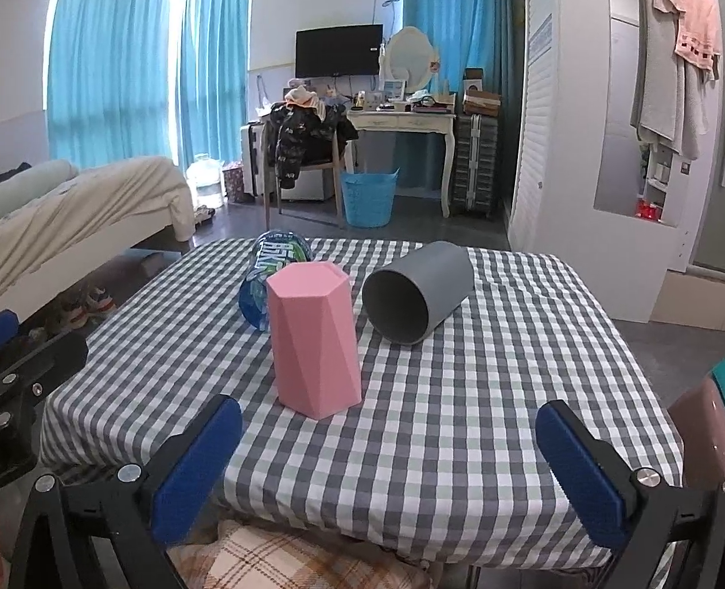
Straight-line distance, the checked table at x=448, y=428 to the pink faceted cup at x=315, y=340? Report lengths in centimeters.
Approximately 10.9 cm
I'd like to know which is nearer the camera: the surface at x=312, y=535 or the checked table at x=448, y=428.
The surface at x=312, y=535
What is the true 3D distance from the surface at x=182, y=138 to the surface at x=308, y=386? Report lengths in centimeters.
Approximately 389.4 cm
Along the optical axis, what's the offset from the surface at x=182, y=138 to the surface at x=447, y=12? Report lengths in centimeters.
Approximately -119.0 cm
